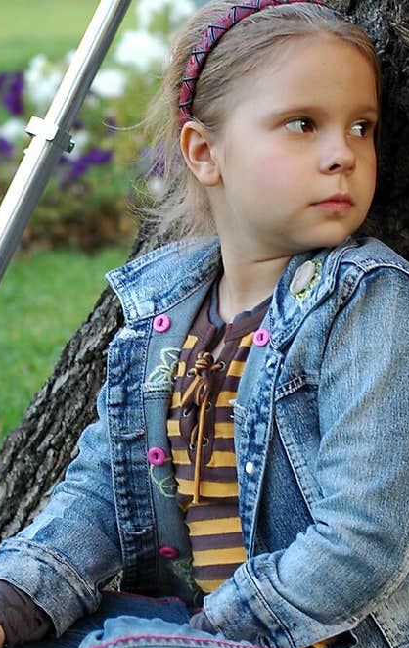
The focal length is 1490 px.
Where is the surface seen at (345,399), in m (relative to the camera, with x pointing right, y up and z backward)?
(0.18, -0.10, -1.92)

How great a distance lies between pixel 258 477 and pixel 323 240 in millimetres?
337

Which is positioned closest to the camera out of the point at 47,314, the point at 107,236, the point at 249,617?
the point at 249,617

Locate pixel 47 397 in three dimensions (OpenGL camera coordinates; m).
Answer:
(-0.28, -0.13, -2.65)

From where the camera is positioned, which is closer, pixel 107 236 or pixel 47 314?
pixel 47 314

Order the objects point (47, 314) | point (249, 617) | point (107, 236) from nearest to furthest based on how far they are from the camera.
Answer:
point (249, 617), point (47, 314), point (107, 236)

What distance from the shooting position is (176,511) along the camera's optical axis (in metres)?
2.23

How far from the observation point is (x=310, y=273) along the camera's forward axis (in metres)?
2.04

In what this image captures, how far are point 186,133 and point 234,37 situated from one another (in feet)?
0.53

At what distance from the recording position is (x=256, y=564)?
1.94m

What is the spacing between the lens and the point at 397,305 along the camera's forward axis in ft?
6.38

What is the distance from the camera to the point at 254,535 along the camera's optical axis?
6.72 ft

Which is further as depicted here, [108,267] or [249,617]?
[108,267]

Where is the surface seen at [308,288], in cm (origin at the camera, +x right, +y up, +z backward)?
(14, 5, -202)

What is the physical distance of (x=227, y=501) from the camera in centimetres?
215

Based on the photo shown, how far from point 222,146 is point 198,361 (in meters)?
0.31

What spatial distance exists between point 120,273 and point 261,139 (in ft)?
1.44

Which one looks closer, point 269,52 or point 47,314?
point 269,52

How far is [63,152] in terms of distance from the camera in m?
2.43

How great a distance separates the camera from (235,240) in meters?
2.17

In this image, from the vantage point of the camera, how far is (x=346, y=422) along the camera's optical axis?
1897 mm

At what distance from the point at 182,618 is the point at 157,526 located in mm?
145

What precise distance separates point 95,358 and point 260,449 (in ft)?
1.99
